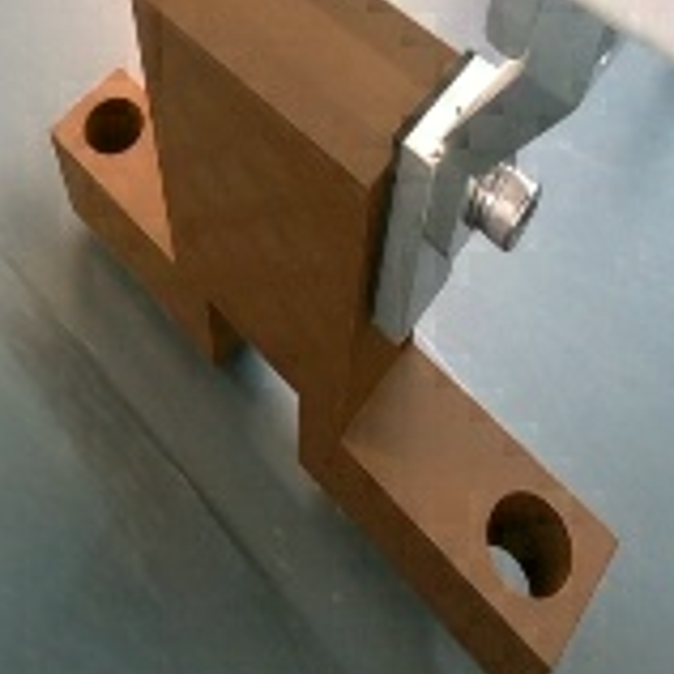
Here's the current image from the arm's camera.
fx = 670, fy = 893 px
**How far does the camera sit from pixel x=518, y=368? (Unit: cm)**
23.1 cm or so.

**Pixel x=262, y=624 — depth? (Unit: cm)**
Its depth is about 17.2 cm.

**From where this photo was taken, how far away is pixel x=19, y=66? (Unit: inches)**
The depth is 10.2 in.

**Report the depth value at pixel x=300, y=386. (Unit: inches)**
About 6.6 in from the camera.

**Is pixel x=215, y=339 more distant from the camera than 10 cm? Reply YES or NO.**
YES

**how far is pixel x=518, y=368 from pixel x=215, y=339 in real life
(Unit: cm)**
approx 10.2 cm

